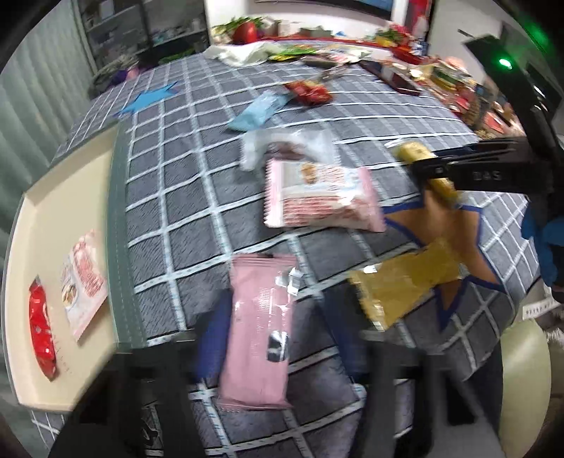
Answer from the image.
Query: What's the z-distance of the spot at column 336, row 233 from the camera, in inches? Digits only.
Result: 5.3
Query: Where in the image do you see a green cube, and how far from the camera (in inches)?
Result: Can't see any green cube
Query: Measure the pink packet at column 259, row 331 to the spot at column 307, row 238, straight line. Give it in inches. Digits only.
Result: 2.5
